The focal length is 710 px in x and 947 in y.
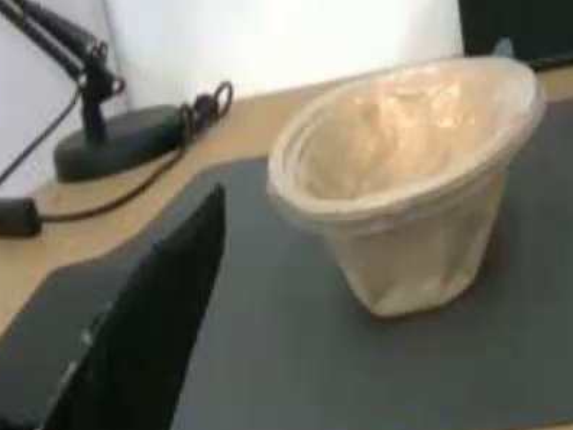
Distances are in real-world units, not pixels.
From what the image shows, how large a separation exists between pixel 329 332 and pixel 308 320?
0.070 ft

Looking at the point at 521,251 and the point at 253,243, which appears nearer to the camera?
the point at 521,251

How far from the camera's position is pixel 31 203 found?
2.215 ft

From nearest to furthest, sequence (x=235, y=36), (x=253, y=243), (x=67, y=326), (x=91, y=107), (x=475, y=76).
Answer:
(x=67, y=326), (x=475, y=76), (x=253, y=243), (x=91, y=107), (x=235, y=36)

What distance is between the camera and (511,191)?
459 millimetres

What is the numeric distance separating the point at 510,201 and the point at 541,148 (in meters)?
0.084

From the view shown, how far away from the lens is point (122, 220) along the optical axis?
25.41 inches

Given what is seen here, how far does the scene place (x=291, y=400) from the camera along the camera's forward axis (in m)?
0.343

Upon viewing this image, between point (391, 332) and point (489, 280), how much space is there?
0.199 ft

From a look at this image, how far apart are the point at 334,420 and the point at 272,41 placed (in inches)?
26.66

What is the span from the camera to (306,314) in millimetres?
405

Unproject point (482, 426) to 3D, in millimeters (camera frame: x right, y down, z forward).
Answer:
(81, 66, 281)

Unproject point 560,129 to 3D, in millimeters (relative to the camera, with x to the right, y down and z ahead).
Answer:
(218, -52, 535)

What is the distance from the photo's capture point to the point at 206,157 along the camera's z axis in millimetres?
762

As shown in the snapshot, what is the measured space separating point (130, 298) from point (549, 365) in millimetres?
240

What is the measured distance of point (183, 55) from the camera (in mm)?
994

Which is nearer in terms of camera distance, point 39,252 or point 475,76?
point 475,76

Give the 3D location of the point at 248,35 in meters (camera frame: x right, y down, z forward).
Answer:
(-0.045, -0.177, 0.959)

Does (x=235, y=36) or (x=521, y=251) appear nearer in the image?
(x=521, y=251)

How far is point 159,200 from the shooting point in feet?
2.193

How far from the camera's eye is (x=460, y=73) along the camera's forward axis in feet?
1.518

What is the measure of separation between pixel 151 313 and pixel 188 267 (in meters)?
0.013

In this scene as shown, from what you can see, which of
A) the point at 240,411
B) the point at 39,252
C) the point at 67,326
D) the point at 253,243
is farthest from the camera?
the point at 39,252
